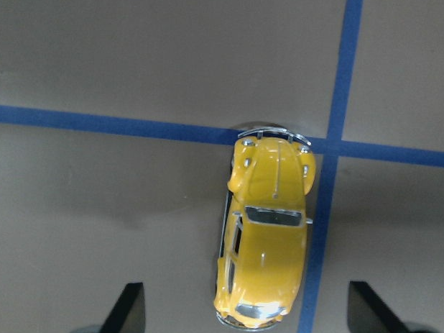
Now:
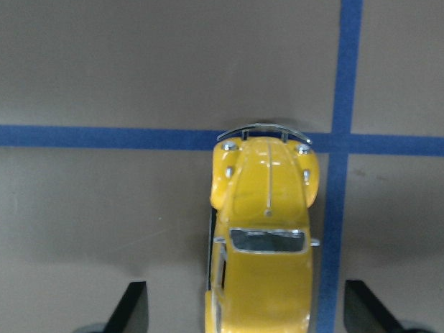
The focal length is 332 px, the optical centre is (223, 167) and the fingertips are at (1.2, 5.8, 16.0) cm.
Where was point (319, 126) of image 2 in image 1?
[317, 132]
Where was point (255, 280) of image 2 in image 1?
[262, 245]
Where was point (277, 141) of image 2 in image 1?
[285, 141]
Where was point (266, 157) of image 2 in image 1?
[276, 154]
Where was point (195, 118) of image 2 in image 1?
[221, 118]
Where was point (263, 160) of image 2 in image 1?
[273, 155]
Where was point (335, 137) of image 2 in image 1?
[329, 142]
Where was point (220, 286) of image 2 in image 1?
[233, 250]
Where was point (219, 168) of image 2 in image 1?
[239, 159]
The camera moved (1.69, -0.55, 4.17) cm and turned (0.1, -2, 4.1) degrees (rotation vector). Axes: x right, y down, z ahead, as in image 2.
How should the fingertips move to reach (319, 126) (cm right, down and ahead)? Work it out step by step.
Same point in image 1: (317, 132)
Lens distortion: small
With the camera's turn undone = (317, 132) rotated by (-0.1, 2, -4.1) degrees = (327, 125)
Parallax in x = 327 - 319 = 8 px, too small to triangulate
Depth: about 16.8 cm
Right of the camera = (x - centre x) * depth / focal length = (319 - 223) * 16.8 / 332 = 4.9 cm
Down from the camera = (y - centre y) * depth / focal length = (126 - 167) * 16.8 / 332 = -2.1 cm
Offset = (right, down, depth) - fingertips = (4.9, -2.1, 16.8) - (1.2, 5.8, 16.0) = (3.7, -7.9, 0.8) cm
Between the fingers? no
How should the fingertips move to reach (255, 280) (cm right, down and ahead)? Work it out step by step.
Same point in image 1: (262, 245)
Lens distortion: small
With the camera's turn undone = (262, 245) rotated by (-0.1, 2, -4.1) degrees = (279, 243)
Parallax in y = 243 - 280 = -37 px
Pixels from centre = 243 - 167 = 76 px
Depth = (focal length * move down - pixels from centre * move ahead) / parallax = (332 * (-0.55) - 76 * 4.17) / (-37) = (-182.6 - 316.92) / (-37) = -499.52 / (-37) = 13.5 cm
Right of the camera = (x - centre x) * depth / focal length = (255 - 223) * 13.5 / 332 = 1.3 cm
Down from the camera = (y - centre y) * depth / focal length = (280 - 167) * 13.5 / 332 = 4.6 cm
Offset = (right, down, depth) - fingertips = (1.3, 4.6, 13.5) - (1.2, 5.8, 16.0) = (0.1, -1.2, -2.5) cm
Between the fingers? maybe
